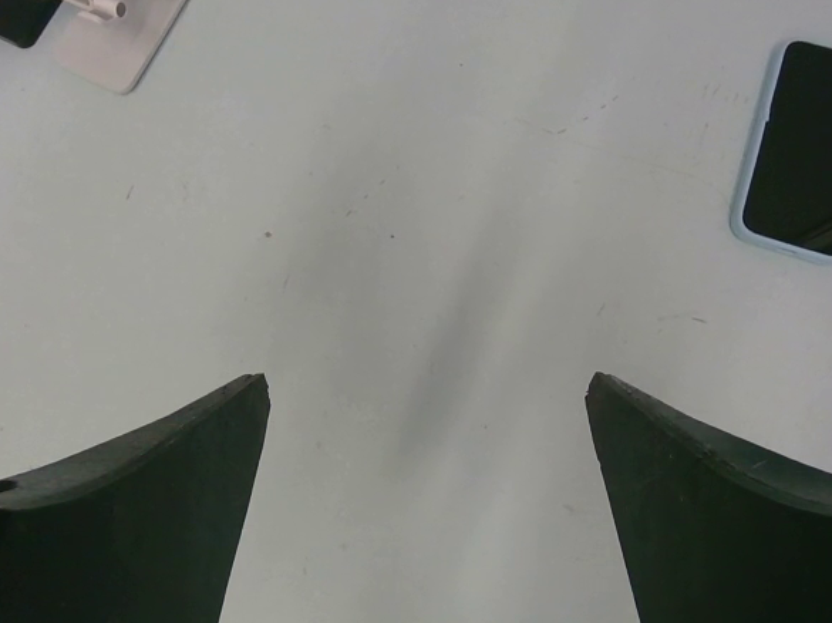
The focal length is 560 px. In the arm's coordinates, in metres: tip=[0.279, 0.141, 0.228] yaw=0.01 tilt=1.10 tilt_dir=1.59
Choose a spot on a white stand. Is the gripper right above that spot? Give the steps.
White stand: at (108, 44)
Where the gripper would land: (441, 417)
Offset right in the picture ≈ -0.238 m
Offset up in the picture ≈ 0.268 m
Picture right, in the arm's axes = (cos(yaw), sin(yaw)) = (cos(0.01), sin(0.01)) = (1.000, 0.010)
Picture up, in the arm's axes = (-sin(yaw), cos(yaw)) = (-0.010, 1.000)
Move = offset right × picture right + offset up × picture up = -0.238 × (1.000, 0.010) + 0.268 × (-0.010, 1.000) = (-0.241, 0.266) m
Goal = tip + move = (0.279, 0.141) + (-0.241, 0.266) = (0.038, 0.407) m
Length of the move = √((-0.241)² + 0.266²) = 0.359 m
Lined up (within 0.02 m)? 0.359 ≥ 0.02, so no
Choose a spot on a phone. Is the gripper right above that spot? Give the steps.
Phone: at (811, 154)
Where the gripper would land: (441, 417)
Offset right in the picture ≈ 0.248 m
Offset up in the picture ≈ 0.169 m
Picture right, in the arm's axes = (cos(yaw), sin(yaw)) = (cos(0.01), sin(0.01)) = (1.000, 0.010)
Picture up, in the arm's axes = (-sin(yaw), cos(yaw)) = (-0.010, 1.000)
Move = offset right × picture right + offset up × picture up = 0.248 × (1.000, 0.010) + 0.169 × (-0.010, 1.000) = (0.246, 0.171) m
Goal = tip + move = (0.279, 0.141) + (0.246, 0.171) = (0.525, 0.312) m
Length of the move = √(0.246² + 0.171²) = 0.300 m
Lined up (within 0.02 m)? 0.300 ≥ 0.02, so no
